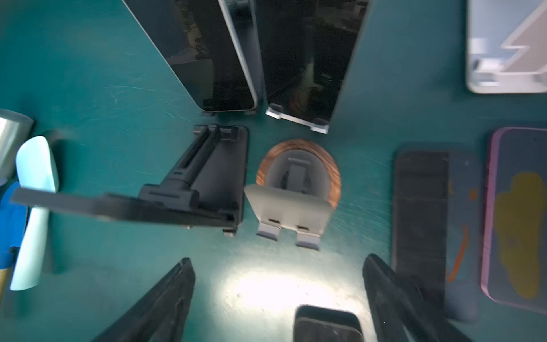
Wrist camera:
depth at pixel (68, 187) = 29 centimetres
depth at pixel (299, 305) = 21 centimetres
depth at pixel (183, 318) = 9 centimetres
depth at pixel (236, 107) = 21 centimetres
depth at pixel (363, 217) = 20 centimetres
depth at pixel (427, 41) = 20 centimetres
